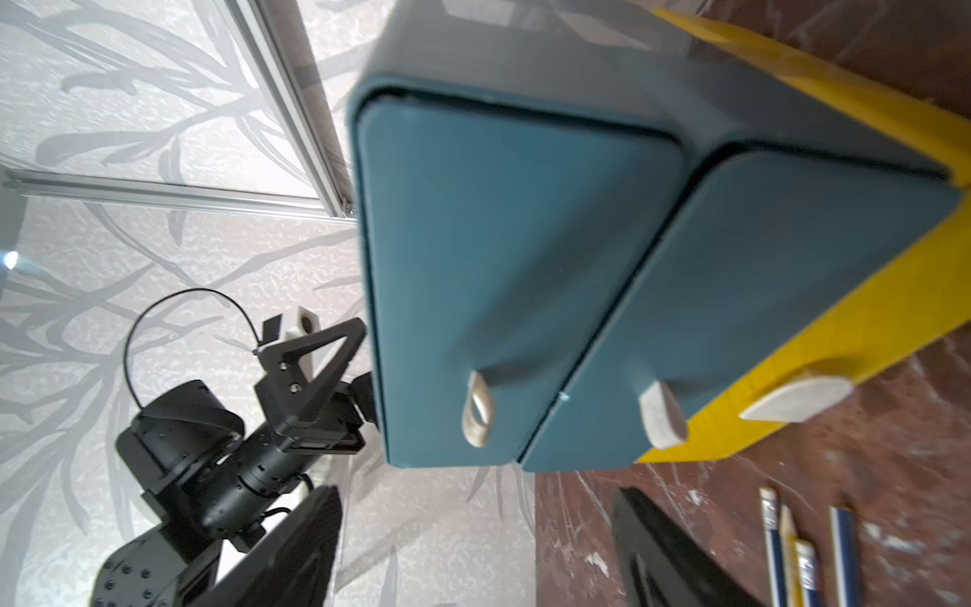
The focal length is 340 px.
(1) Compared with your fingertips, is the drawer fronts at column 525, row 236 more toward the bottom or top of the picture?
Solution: top
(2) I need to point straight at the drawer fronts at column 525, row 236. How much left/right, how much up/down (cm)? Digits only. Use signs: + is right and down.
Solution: [+1.2, -6.4]
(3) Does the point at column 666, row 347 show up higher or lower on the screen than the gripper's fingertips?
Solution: higher
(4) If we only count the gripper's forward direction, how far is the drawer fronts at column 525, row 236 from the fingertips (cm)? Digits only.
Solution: 2.2
